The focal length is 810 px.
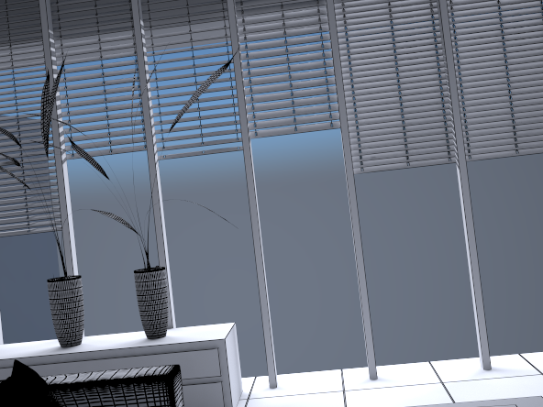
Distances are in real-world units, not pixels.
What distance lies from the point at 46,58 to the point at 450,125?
2.77 meters

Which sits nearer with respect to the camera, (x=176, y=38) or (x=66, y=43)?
(x=66, y=43)

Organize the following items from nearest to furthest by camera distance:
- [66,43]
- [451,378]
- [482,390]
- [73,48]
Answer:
[482,390] < [451,378] < [66,43] < [73,48]

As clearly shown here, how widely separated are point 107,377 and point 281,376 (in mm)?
2297

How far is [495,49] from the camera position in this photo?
5400mm

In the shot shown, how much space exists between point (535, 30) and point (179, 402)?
11.2 ft

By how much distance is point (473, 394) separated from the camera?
187 inches

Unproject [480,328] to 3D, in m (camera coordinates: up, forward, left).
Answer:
(-0.80, 5.30, -1.34)

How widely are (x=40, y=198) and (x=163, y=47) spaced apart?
5.68 ft

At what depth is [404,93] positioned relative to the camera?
5.41 m

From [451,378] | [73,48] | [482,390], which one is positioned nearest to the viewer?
[482,390]

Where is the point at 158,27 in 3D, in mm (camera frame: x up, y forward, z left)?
(1221, 5507, 783)

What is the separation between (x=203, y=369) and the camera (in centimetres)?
481

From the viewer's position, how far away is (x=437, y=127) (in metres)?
5.40

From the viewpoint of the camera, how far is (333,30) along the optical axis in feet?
17.4

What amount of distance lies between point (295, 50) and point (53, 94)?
1.64 metres

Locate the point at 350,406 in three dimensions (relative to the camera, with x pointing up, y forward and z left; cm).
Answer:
(-117, 476, -46)

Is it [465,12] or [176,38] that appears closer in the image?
[465,12]

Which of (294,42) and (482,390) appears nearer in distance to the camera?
(482,390)

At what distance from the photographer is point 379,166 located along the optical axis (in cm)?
545

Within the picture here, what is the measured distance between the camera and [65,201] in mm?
5451

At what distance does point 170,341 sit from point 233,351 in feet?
1.44

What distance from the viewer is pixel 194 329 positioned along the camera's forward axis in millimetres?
5277
